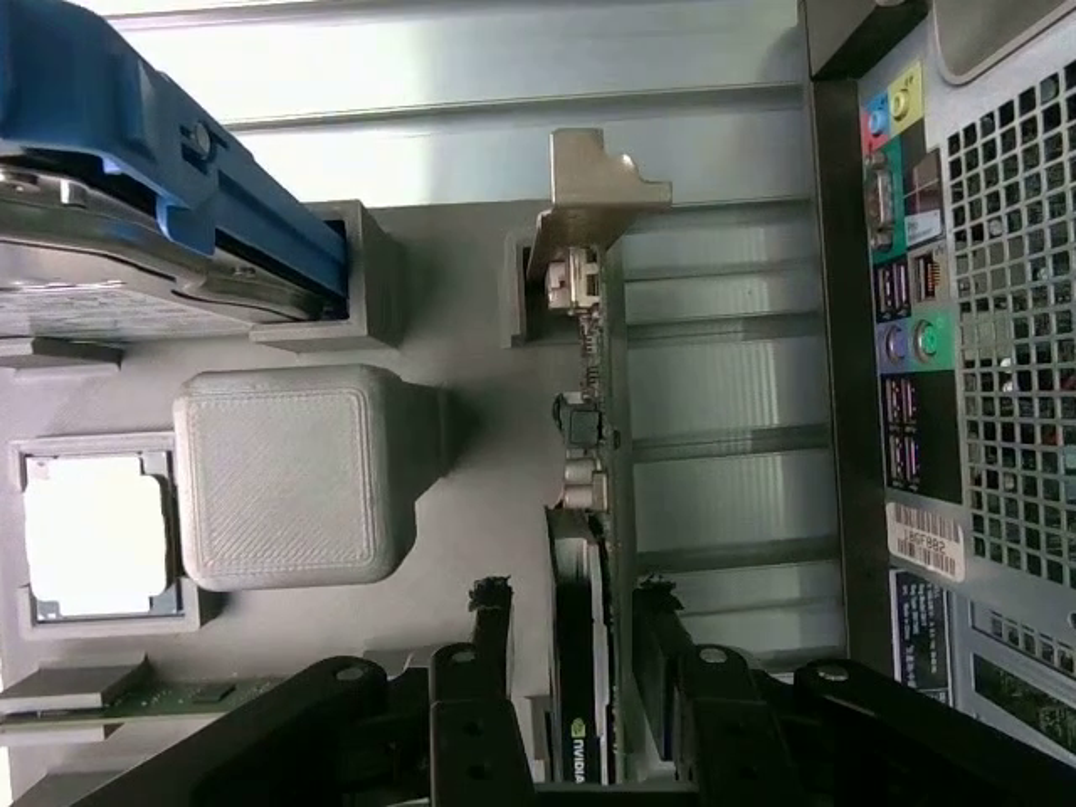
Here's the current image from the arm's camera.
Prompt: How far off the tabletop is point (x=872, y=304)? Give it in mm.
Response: 18 mm.

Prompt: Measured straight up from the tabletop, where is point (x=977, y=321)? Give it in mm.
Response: 63 mm.

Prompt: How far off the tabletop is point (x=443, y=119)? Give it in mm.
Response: 0 mm.

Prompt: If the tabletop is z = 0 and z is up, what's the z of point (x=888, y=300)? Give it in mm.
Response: 27 mm.

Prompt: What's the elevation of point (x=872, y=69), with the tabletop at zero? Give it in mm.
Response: 26 mm.

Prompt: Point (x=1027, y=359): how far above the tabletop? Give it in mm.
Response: 78 mm.

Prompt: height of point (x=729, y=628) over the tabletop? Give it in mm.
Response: 0 mm.

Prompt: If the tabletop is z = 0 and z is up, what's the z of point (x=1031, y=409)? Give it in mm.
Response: 78 mm.

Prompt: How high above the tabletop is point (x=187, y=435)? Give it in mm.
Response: 142 mm.

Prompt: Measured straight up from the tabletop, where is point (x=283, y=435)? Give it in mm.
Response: 142 mm.

